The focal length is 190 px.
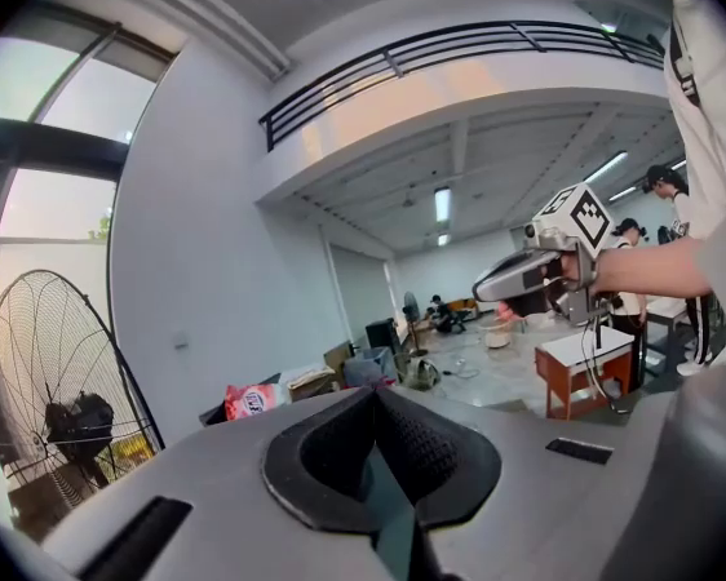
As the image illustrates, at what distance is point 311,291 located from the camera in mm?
2317

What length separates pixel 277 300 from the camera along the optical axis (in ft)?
5.853

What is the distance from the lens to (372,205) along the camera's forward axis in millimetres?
3083

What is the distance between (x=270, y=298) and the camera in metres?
1.715

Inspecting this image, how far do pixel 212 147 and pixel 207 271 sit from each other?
1.219 metres

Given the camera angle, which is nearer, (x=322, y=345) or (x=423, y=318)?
(x=322, y=345)

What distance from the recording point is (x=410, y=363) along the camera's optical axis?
360.5 centimetres

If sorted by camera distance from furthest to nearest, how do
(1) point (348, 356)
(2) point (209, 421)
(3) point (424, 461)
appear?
1. (1) point (348, 356)
2. (2) point (209, 421)
3. (3) point (424, 461)

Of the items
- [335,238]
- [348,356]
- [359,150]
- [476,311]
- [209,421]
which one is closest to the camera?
[209,421]

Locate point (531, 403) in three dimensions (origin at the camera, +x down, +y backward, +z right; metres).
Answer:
(1.185, -1.475, 1.754)

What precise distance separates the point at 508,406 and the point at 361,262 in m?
3.722

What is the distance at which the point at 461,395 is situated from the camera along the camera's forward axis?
2170 mm

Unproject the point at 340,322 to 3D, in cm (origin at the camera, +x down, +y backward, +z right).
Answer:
(44.7, -272.5, -32.0)

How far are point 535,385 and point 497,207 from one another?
12.842 ft

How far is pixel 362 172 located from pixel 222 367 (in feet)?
7.876

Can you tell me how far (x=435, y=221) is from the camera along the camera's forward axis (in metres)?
4.264

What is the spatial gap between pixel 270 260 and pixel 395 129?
159.8cm

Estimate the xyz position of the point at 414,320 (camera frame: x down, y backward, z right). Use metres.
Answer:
(0.709, -4.427, 1.186)

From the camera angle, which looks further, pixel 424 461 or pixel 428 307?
pixel 428 307

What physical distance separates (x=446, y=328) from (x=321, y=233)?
4.024m

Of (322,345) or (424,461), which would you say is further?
(322,345)

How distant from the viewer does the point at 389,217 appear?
3655 mm

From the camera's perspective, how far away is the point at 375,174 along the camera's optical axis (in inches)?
88.42
